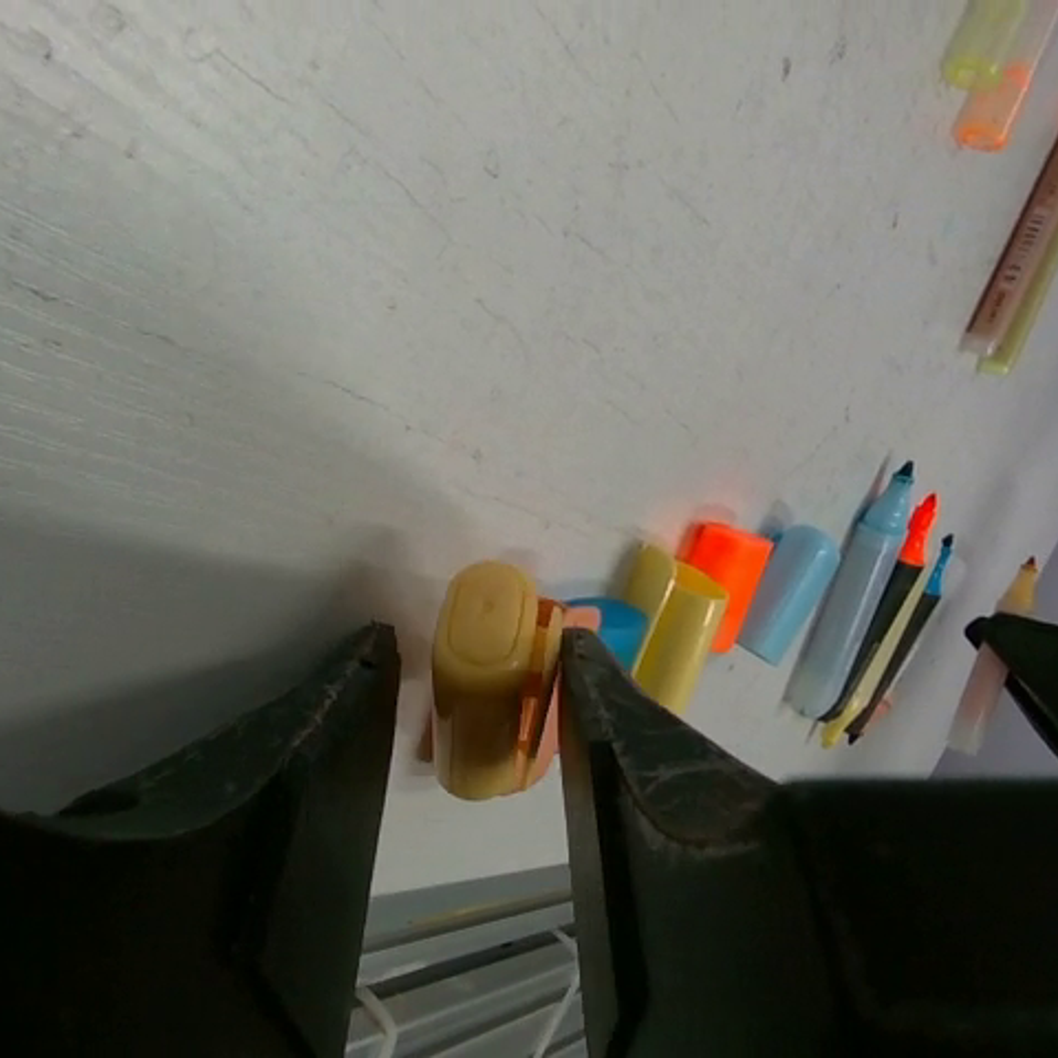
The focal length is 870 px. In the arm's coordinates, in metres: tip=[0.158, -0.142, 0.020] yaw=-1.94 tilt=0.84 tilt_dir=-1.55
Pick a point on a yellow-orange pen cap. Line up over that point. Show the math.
Yellow-orange pen cap: pixel (483, 673)
Going straight down, the gripper lands at: (470, 634)
Error right in the image: about -0.003 m
Error up in the image: about -0.002 m
Image right, in the arm's axes = (cos(yaw), sin(yaw)) = (cos(-1.94), sin(-1.94)) = (-0.361, -0.933)
Image up, in the arm's axes = (-sin(yaw), cos(yaw)) = (0.933, -0.361)
Move = error right * image right + error up * image up = -0.003 * (-0.361, -0.933) + (-0.002) * (0.933, -0.361) = (-0.001, 0.004) m
New position = tip + move = (0.158, -0.142) + (-0.001, 0.004) = (0.157, -0.138) m
Length of the move = sqrt((-0.001)^2 + 0.004^2) = 0.004 m
Lined up to begin with (within 0.02 m)? 0.004 < 0.02, so yes
